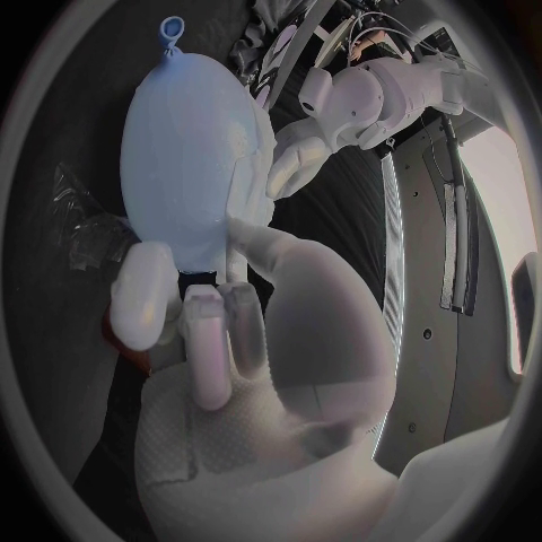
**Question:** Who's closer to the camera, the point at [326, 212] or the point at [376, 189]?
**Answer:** The point at [326, 212].

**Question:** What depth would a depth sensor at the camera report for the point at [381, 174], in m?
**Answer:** 1.82 m.

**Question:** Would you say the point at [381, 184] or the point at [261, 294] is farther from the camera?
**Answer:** The point at [381, 184].

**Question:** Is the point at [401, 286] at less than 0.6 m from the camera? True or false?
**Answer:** False.

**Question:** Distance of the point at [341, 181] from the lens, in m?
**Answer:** 1.21 m.

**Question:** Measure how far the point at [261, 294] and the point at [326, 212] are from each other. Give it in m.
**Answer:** 0.72 m.

